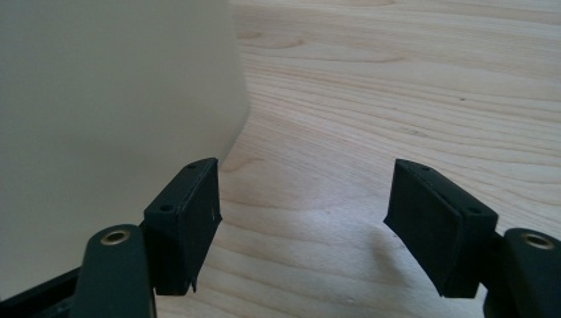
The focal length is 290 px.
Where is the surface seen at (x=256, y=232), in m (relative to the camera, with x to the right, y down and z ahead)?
(-0.010, 0.032, 0.124)

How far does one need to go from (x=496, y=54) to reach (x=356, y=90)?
0.085 metres

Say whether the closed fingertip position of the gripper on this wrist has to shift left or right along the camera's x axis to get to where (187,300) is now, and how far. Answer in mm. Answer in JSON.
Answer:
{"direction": "left", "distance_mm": 45}

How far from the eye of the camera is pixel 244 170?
14.2 centimetres

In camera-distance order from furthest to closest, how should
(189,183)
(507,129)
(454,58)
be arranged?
(454,58) → (507,129) → (189,183)

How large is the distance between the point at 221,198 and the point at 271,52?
0.354 feet

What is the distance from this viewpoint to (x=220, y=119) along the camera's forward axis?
127 mm

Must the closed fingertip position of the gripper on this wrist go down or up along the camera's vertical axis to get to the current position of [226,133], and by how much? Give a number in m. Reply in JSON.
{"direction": "up", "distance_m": 0.019}

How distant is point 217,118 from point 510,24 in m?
0.191

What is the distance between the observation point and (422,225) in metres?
0.079

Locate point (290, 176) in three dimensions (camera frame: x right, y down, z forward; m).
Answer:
(0.005, 0.009, 0.137)

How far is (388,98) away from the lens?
0.157 meters

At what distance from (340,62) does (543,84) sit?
0.106m

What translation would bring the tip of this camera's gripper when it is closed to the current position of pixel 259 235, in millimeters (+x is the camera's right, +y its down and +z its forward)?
(-17, 26, 10)

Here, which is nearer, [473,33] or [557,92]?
[557,92]

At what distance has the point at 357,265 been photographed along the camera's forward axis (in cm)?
11.1

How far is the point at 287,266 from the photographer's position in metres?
0.114

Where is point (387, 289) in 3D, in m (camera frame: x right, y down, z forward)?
(0.039, 0.048, 0.105)

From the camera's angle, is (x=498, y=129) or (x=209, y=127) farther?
(x=498, y=129)

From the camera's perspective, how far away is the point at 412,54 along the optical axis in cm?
17.4

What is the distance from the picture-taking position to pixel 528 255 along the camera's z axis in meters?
0.056

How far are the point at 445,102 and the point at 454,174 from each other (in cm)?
4.4

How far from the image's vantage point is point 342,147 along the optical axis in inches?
5.62

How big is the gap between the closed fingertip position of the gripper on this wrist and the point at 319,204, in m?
0.022

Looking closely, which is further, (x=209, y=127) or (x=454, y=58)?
(x=454, y=58)

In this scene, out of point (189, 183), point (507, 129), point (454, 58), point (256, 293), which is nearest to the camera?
point (189, 183)
